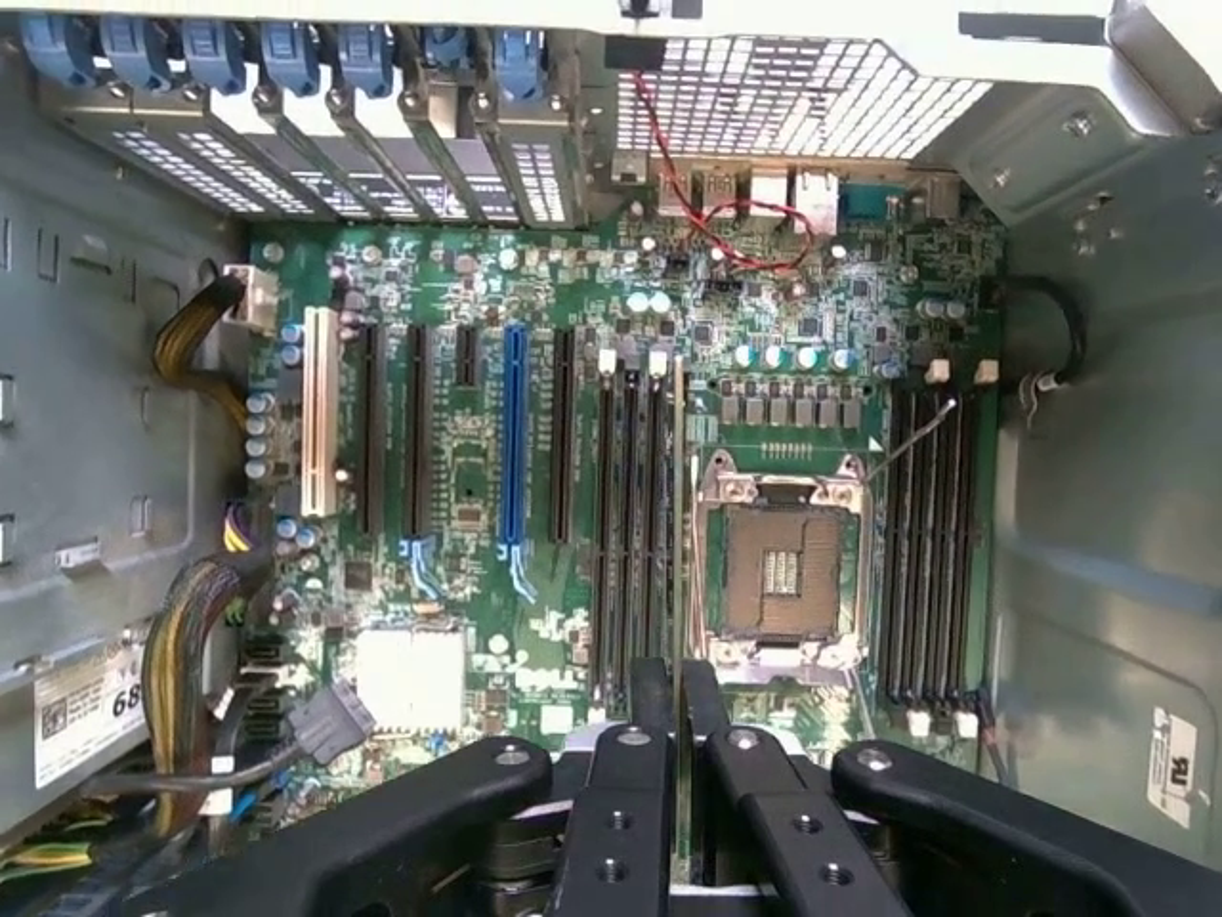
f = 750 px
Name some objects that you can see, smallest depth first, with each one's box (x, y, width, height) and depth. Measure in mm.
yellow black cable bundle: [141, 554, 124, 283], 244 mm
yellow black cable bundle: [153, 275, 93, 151], 250 mm
yellow black cable bundle: [0, 842, 94, 41], 254 mm
black cable connector: [82, 680, 292, 115], 258 mm
yellow black cable bundle: [223, 504, 33, 50], 284 mm
green motherboard: [246, 185, 756, 635], 321 mm

